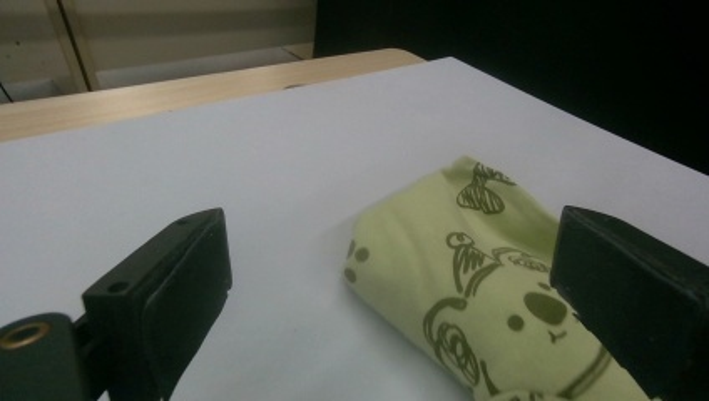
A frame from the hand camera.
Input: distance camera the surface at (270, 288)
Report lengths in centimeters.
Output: Looks like 19 cm.
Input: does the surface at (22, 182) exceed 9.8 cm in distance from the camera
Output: Yep.
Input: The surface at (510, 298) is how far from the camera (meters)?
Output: I'd estimate 0.15 m.
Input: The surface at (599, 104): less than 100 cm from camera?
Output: Yep.
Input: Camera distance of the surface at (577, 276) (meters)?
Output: Estimated at 0.08 m.
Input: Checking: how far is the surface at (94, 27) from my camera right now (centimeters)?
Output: 111 cm.
